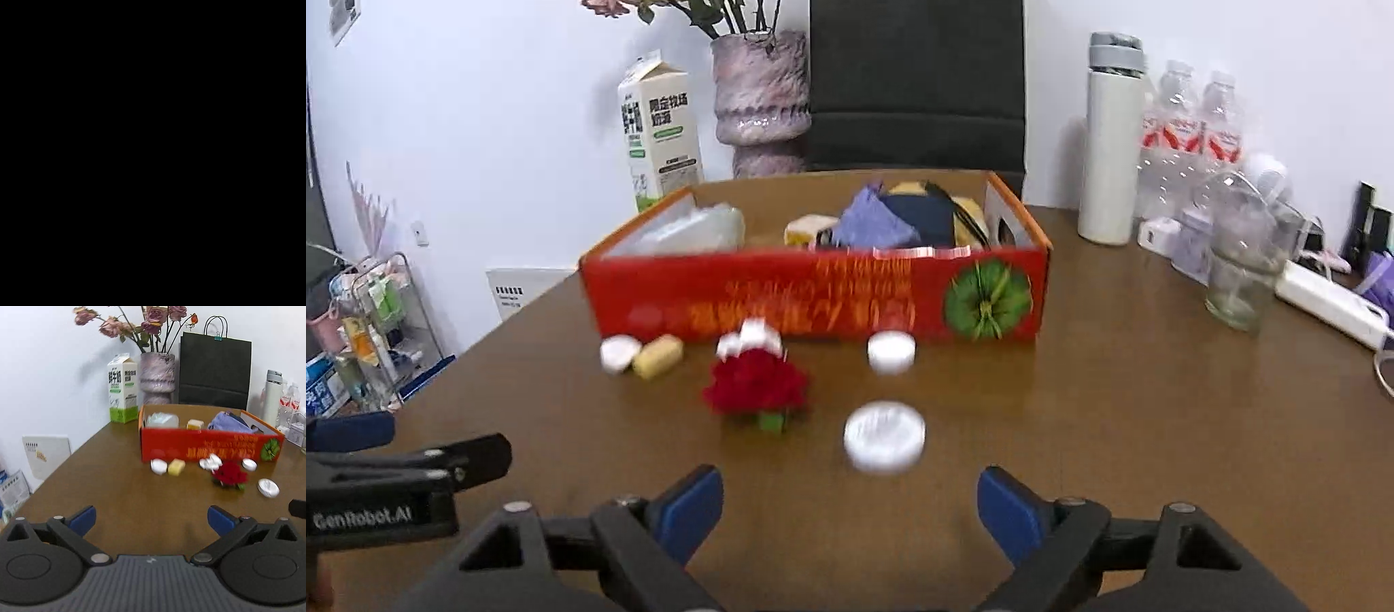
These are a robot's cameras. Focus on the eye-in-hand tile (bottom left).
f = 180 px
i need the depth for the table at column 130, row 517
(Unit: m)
0.216 m

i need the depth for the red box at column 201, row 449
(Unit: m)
0.324 m

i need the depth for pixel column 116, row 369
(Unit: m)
0.490 m

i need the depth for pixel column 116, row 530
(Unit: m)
0.197 m

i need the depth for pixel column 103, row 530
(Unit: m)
0.196 m

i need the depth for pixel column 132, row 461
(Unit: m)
0.344 m

